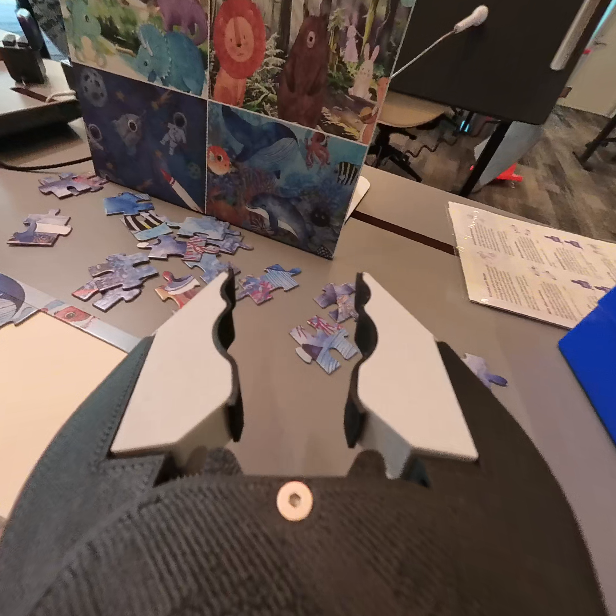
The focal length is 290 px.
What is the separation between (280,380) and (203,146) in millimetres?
238

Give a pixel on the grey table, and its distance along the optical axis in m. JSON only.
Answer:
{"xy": [412, 289], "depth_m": 0.300}

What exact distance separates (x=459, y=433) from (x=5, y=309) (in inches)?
11.43

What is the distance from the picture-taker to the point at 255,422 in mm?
187

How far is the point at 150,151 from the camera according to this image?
299 mm

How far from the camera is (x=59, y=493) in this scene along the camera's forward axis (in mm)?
53

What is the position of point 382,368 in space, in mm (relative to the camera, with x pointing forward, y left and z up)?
(82, -20, -16)

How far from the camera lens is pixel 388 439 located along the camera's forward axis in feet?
0.225

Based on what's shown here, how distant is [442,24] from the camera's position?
21.9cm

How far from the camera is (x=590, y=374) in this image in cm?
24.5

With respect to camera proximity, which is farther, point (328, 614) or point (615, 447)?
point (615, 447)

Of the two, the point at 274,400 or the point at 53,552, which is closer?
the point at 53,552

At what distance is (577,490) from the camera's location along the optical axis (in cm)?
19.5

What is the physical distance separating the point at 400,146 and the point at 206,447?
3.155 meters

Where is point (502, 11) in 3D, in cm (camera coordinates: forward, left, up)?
(21.1, -14.0, 21.5)

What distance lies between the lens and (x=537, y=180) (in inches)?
104.48

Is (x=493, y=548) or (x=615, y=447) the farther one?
(x=615, y=447)

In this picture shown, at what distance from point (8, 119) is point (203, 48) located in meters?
0.275
